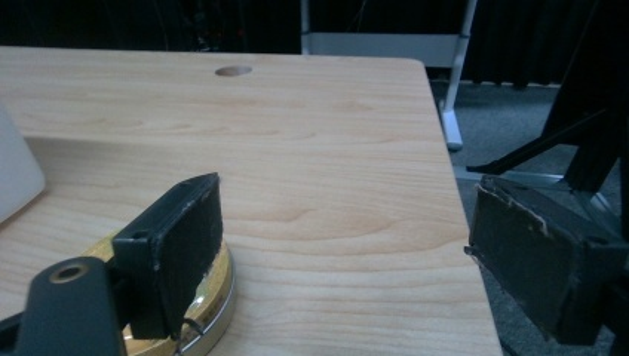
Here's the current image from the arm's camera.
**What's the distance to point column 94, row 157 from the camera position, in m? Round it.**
I'd estimate 0.25 m.

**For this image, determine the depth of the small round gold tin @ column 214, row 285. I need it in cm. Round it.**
About 13 cm from the camera.

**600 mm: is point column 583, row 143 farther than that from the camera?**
yes

